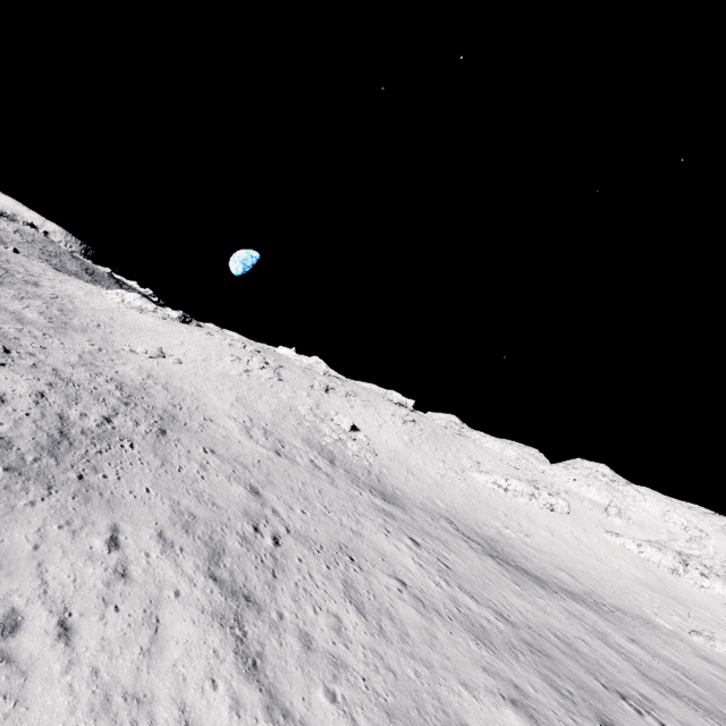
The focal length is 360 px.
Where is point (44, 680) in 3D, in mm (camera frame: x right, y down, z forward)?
(-6293, 6271, 7180)

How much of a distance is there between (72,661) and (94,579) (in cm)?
240

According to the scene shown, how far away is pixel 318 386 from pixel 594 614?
35.3 metres

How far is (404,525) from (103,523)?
58.0ft

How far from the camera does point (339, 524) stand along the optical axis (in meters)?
19.6

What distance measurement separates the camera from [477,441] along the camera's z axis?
6106cm

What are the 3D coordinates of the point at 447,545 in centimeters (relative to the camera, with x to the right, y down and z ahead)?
(571, 1230, 2453)

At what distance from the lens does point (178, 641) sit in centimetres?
923

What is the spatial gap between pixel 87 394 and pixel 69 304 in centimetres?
2839

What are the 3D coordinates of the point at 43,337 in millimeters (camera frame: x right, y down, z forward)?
(-24824, -1984, 28219)

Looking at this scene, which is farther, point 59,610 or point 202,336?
point 202,336

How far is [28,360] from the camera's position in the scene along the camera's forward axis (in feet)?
71.3

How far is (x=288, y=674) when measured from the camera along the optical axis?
9789mm

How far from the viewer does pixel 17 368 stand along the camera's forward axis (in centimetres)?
1964

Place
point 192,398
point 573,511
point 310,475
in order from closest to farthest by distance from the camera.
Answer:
1. point 310,475
2. point 192,398
3. point 573,511

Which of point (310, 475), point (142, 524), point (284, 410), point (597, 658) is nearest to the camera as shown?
point (142, 524)

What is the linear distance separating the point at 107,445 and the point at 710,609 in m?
50.8

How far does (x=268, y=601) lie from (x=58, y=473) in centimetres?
874

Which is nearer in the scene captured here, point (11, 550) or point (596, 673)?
point (11, 550)

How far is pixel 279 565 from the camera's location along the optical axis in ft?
45.8

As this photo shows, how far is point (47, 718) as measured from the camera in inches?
262

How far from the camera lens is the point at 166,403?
2638 cm

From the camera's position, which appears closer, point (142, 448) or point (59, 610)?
point (59, 610)
